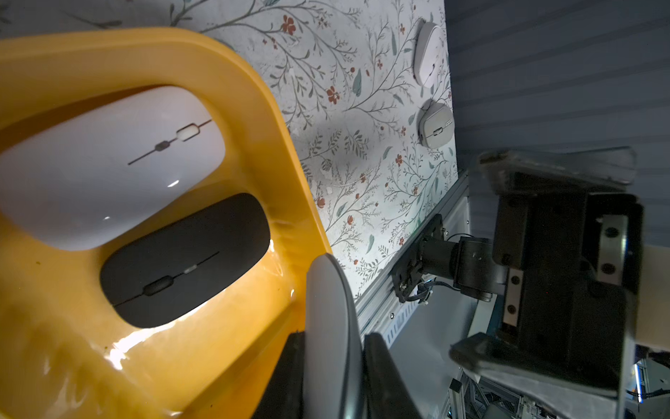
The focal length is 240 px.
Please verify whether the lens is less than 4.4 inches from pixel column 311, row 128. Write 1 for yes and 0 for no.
0
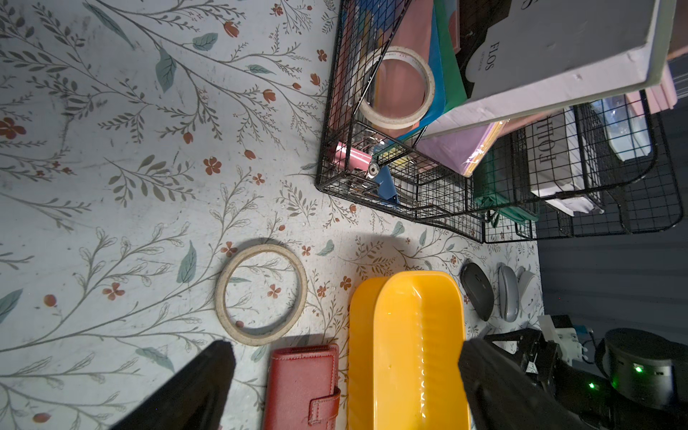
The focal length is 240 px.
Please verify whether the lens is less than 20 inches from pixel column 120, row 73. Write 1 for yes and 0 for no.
1
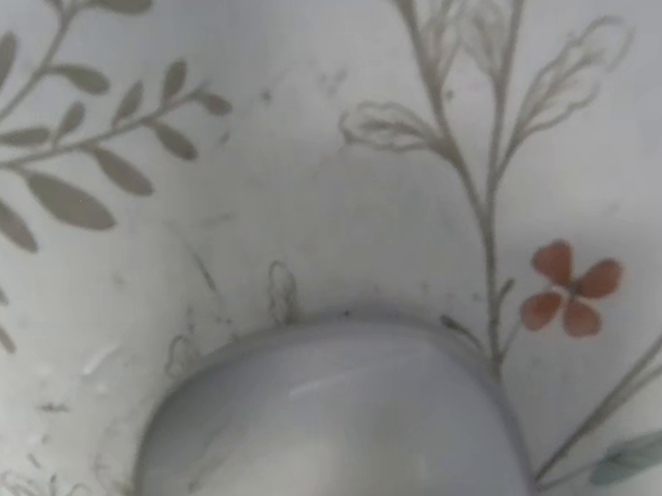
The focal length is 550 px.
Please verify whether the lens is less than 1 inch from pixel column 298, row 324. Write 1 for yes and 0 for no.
0
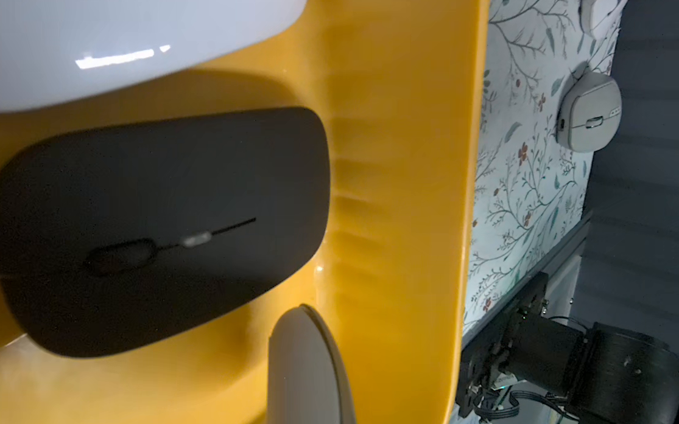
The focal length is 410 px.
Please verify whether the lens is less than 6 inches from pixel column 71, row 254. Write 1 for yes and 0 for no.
1
